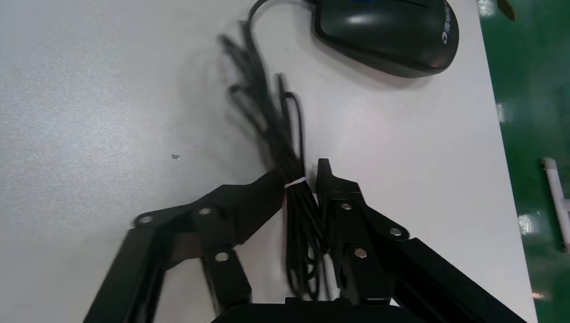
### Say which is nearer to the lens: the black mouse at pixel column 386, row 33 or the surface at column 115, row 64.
surface at column 115, row 64

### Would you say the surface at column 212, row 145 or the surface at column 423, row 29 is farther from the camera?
surface at column 423, row 29

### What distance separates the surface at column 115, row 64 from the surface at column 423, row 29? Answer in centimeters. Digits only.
18

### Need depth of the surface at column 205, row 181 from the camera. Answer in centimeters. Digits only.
15

